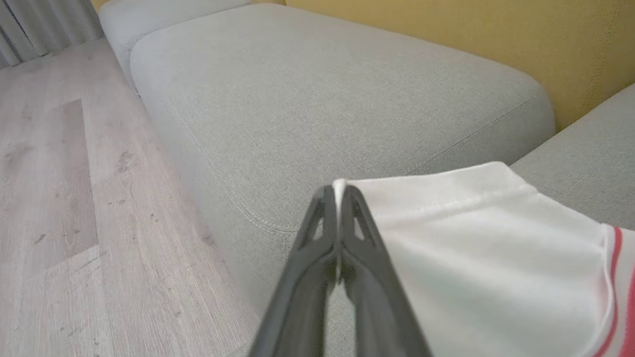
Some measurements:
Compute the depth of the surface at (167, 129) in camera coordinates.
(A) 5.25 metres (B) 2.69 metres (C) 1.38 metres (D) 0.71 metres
D
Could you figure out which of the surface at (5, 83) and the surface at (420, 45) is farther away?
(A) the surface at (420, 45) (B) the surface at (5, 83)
B
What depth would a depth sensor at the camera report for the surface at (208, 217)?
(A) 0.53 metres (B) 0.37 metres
A
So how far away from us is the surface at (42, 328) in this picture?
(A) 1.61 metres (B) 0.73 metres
B
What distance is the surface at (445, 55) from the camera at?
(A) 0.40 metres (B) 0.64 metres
B
